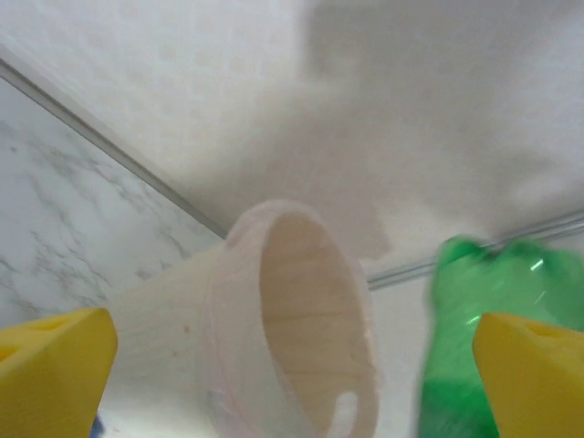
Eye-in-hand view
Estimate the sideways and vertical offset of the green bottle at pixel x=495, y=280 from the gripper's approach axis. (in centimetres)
right 8.3, down 2.2
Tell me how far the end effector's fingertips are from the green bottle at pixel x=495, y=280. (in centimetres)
9.9
